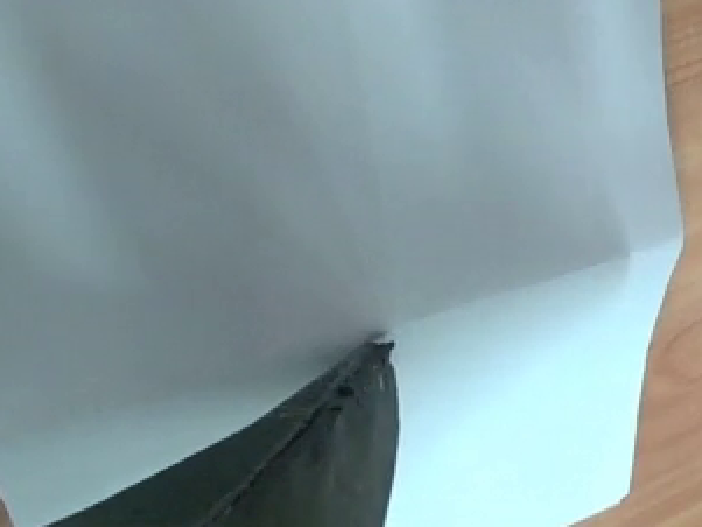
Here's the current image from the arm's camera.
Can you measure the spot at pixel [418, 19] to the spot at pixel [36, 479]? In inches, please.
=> 3.3
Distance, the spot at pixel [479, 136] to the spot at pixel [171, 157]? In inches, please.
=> 1.8
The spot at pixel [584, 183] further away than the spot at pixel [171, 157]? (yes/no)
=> Yes.
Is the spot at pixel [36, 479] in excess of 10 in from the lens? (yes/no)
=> No.
